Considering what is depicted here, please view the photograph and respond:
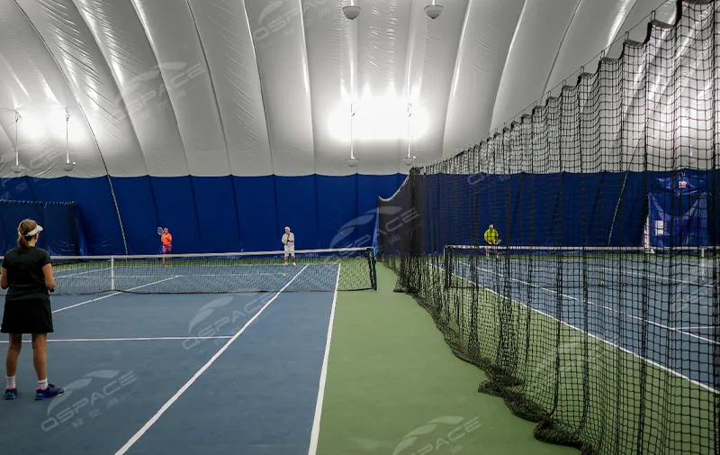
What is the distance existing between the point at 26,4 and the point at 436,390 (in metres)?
20.3

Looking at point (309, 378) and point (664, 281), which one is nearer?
point (309, 378)

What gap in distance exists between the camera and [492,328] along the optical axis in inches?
324

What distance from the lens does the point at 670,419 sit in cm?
433

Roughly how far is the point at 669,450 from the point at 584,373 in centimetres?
83

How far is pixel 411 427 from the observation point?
4297mm

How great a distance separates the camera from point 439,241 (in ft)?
34.1

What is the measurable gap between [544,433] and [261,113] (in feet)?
61.0

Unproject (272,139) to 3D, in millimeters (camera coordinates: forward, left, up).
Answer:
(21500, 3930, 3950)

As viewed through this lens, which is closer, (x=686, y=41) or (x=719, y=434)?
(x=719, y=434)

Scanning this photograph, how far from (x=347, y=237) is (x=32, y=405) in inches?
746

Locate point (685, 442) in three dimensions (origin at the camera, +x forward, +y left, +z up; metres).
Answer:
(3.68, -2.49, -1.65)

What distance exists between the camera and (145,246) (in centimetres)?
2352

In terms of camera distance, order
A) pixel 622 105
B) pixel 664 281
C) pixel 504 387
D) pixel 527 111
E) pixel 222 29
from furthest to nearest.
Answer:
pixel 527 111 → pixel 222 29 → pixel 664 281 → pixel 504 387 → pixel 622 105

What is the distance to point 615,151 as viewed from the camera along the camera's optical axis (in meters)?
22.1

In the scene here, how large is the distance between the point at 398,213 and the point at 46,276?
12.5 metres

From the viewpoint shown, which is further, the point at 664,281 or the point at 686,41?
the point at 686,41

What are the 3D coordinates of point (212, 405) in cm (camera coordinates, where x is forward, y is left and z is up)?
(490, 150, -182)

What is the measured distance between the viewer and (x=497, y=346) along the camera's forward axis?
6.91 meters

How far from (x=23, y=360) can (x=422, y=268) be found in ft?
27.0

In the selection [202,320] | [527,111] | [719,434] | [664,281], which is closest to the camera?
[719,434]

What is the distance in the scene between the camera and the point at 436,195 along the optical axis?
11.3 m

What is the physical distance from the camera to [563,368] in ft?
19.2
